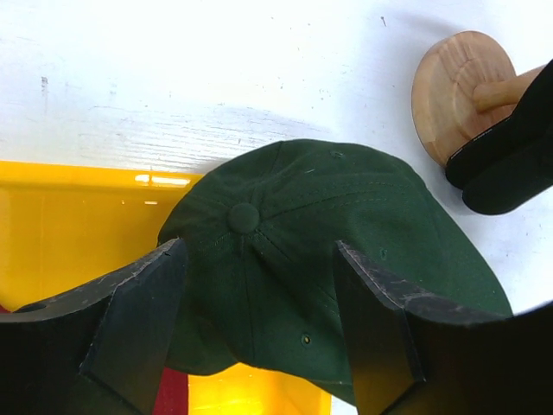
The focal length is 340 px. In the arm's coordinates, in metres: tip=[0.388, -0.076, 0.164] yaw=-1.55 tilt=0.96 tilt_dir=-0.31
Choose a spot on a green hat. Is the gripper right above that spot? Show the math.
Green hat: at (262, 220)
Spot straight below the gripper: (253, 247)
Offset right in the picture ≈ 0.005 m
Offset up in the picture ≈ 0.012 m
Picture right, in the arm's axes = (cos(yaw), sin(yaw)) = (cos(-1.55), sin(-1.55)) = (0.021, -1.000)
Picture up, in the arm's axes = (-sin(yaw), cos(yaw)) = (1.000, 0.021)
Move = offset right × picture right + offset up × picture up = 0.005 × (0.021, -1.000) + 0.012 × (1.000, 0.021) = (0.012, -0.005) m
New position = tip + move = (0.388, -0.076) + (0.012, -0.005) = (0.400, -0.081) m
Length of the move = √(0.012² + (-0.005)²) = 0.013 m
Lined up (within 0.02 m)? 0.013 < 0.02, so yes
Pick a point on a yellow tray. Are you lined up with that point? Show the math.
Yellow tray: at (75, 224)
Spot straight below the gripper: (253, 247)
Offset right in the picture ≈ -0.086 m
Offset up in the picture ≈ 0.007 m
Picture right, in the arm's axes = (cos(yaw), sin(yaw)) = (cos(-1.55), sin(-1.55)) = (0.021, -1.000)
Picture up, in the arm's axes = (-sin(yaw), cos(yaw)) = (1.000, 0.021)
Move = offset right × picture right + offset up × picture up = -0.086 × (0.021, -1.000) + 0.007 × (1.000, 0.021) = (0.005, 0.086) m
New position = tip + move = (0.388, -0.076) + (0.005, 0.086) = (0.393, 0.010) m
Length of the move = √(0.005² + 0.086²) = 0.086 m
Lined up (within 0.02 m)? 0.086 ≥ 0.02, so no
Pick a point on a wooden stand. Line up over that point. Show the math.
Wooden stand: at (467, 86)
Spot straight below the gripper: (253, 247)
Offset right in the picture ≈ 0.284 m
Offset up in the picture ≈ 0.151 m
Picture right, in the arm's axes = (cos(yaw), sin(yaw)) = (cos(-1.55), sin(-1.55)) = (0.021, -1.000)
Picture up, in the arm's axes = (-sin(yaw), cos(yaw)) = (1.000, 0.021)
Move = offset right × picture right + offset up × picture up = 0.284 × (0.021, -1.000) + 0.151 × (1.000, 0.021) = (0.157, -0.281) m
New position = tip + move = (0.388, -0.076) + (0.157, -0.281) = (0.545, -0.357) m
Length of the move = √(0.157² + (-0.281)²) = 0.322 m
Lined up to begin with (within 0.02 m)? 0.322 ≥ 0.02, so no
